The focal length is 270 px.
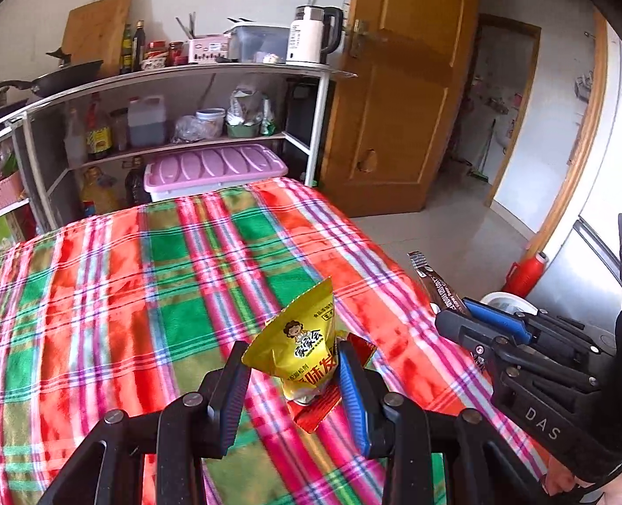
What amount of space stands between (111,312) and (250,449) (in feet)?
0.567

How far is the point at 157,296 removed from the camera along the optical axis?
0.222 m

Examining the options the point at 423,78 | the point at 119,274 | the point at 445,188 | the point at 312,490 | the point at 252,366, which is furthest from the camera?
the point at 445,188

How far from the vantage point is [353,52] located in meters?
0.852

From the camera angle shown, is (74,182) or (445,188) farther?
(445,188)

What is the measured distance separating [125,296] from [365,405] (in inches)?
9.50

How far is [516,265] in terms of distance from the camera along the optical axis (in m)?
1.005

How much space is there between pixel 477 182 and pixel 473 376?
3398 mm

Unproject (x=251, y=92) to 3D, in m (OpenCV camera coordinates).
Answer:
(-0.212, -0.610, 0.876)

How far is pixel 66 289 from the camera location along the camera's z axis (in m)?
0.199

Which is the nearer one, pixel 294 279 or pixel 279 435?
pixel 279 435

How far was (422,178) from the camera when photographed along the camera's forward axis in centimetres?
147.9

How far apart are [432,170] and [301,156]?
0.855 meters

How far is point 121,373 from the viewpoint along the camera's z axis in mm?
155

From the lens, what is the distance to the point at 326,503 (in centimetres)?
11.5

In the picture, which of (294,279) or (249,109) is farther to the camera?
(249,109)

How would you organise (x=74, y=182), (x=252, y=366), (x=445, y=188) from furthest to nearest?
(x=445, y=188)
(x=74, y=182)
(x=252, y=366)

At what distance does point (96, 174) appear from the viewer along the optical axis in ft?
2.856

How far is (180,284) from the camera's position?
0.239 metres

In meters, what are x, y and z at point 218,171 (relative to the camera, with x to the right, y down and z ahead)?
(-0.338, -0.308, 0.930)

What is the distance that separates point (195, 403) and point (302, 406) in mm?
59

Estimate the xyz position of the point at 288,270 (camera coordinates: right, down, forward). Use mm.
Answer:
(-24, 18, 280)

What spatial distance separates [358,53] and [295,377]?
1167mm
